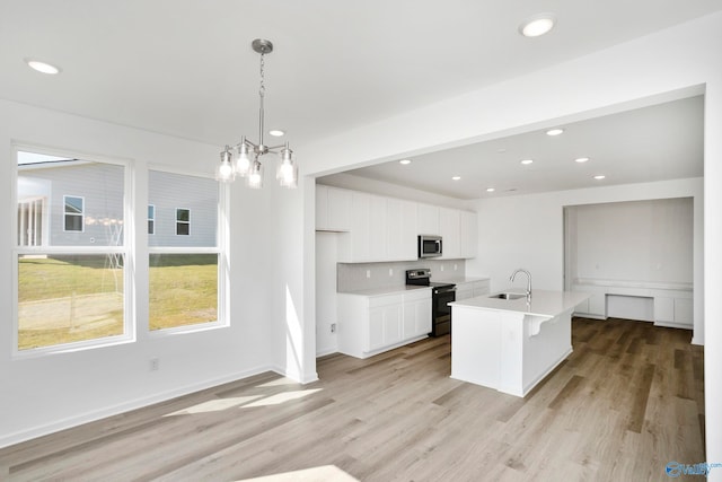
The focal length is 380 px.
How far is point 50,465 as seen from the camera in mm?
2625

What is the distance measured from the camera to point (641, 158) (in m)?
4.68

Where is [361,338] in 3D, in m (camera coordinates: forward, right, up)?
(5.07, 0.01, -1.28)

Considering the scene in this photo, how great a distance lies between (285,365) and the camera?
4375 mm

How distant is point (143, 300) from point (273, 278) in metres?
1.38

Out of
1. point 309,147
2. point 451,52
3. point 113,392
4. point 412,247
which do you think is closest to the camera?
point 451,52

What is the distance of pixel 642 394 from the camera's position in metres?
3.80

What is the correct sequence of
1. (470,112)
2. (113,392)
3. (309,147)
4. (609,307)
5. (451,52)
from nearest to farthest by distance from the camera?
(451,52) → (470,112) → (113,392) → (309,147) → (609,307)

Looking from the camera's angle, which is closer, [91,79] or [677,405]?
[91,79]

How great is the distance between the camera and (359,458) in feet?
8.78

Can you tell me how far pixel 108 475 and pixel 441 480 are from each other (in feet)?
7.07

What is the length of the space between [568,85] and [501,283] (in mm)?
6131

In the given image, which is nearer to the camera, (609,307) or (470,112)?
(470,112)

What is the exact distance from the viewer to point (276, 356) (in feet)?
14.8

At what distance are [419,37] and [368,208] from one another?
138 inches

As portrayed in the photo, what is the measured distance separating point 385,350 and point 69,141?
424 centimetres

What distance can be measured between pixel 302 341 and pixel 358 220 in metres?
1.90

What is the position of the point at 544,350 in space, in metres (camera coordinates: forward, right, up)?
(4.30, 2.05, -1.23)

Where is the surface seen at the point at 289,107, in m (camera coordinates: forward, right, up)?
(3.04, -0.57, 1.06)

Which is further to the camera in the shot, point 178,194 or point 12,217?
point 178,194

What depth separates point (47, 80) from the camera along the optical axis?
2564 mm

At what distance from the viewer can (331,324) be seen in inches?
208

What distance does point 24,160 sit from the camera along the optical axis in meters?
3.07
